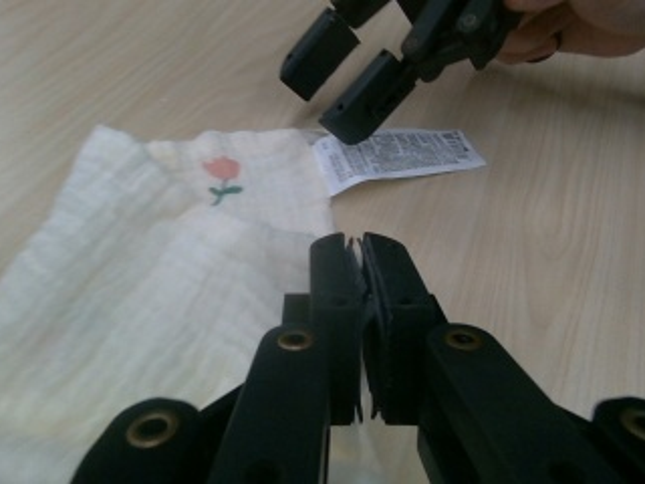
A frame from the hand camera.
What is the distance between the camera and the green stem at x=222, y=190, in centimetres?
approximately 20.4 centimetres

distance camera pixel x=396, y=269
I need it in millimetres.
approximately 92 millimetres

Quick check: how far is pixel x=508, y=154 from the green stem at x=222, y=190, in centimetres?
approximately 15.6 centimetres

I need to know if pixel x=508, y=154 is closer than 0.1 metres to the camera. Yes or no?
no

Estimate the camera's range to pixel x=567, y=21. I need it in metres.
approximately 0.219 metres

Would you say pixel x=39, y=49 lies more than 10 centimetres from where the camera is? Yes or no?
yes

